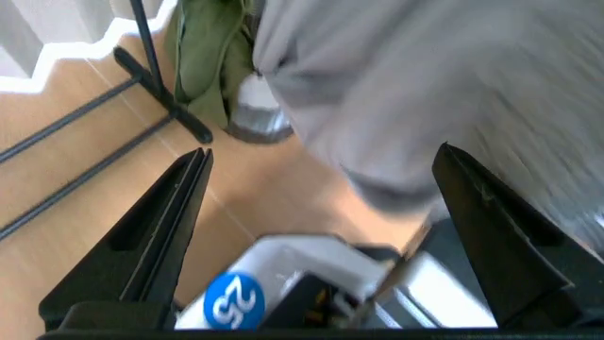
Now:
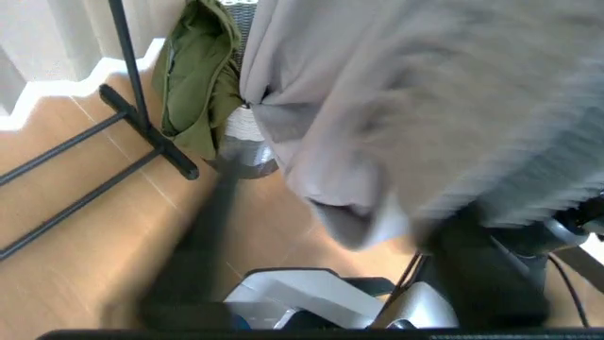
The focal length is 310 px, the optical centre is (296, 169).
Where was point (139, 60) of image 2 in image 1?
[150, 22]
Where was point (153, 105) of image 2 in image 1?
[166, 70]
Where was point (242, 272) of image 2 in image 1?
[253, 233]
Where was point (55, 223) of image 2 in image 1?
[79, 183]
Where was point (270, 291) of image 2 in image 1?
[280, 254]
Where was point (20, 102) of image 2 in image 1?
[39, 65]
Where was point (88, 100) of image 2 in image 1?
[103, 63]
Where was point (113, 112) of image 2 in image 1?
[128, 77]
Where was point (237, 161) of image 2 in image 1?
[249, 127]
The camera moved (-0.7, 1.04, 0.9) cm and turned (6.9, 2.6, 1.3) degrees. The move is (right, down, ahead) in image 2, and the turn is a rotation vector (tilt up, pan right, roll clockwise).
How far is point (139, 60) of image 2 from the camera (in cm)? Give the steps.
Match in image 1: (150, 22)
Lens distortion: small
Corrected for the turn = (150, 22) rotated by (-6.9, -2.6, -1.3) degrees = (137, 66)
Parallax in y = 66 - 60 = 6 px, too small to triangulate
Estimated depth: about 98.5 cm
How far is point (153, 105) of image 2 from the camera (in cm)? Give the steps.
Match in image 1: (166, 70)
Lens distortion: small
Corrected for the turn = (166, 70) rotated by (-6.9, -2.6, -1.3) degrees = (152, 111)
Parallax in y = 111 - 105 = 6 px, too small to triangulate
Estimated depth: about 93.2 cm
